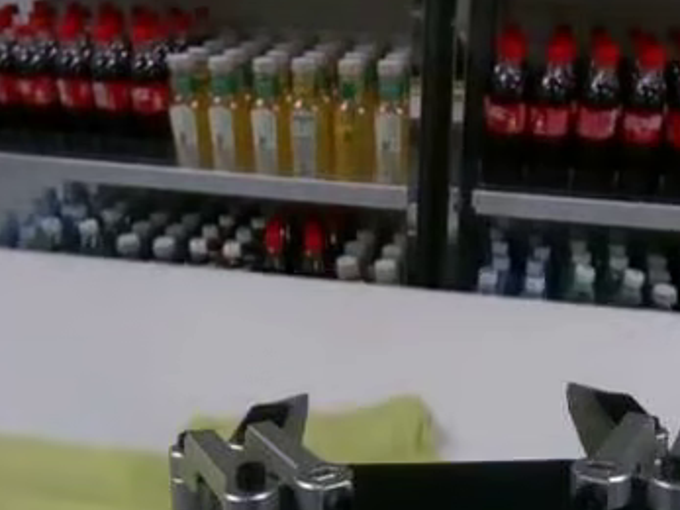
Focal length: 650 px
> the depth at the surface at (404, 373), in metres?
0.466 m.
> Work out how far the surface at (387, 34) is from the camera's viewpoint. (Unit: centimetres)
128.9 cm.
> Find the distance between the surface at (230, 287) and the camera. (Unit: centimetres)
59.8 cm.
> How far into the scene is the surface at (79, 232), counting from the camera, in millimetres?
1302 mm.
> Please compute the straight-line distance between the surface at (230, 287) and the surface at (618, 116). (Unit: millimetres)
686 mm.
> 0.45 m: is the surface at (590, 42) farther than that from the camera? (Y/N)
Y.
